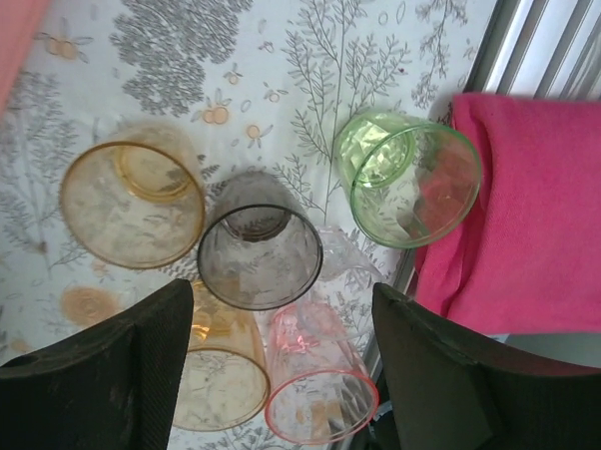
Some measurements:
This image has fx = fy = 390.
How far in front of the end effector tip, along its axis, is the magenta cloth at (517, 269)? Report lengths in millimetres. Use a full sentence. Ignoring sideways offset, the magenta cloth at (517, 269) is ahead of the fingertips along the gripper's axis by 88 mm.
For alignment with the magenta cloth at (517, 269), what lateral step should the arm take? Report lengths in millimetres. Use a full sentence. Relative to the jaws, the side-to-side position of the magenta cloth at (517, 269) is 175 mm to the right.
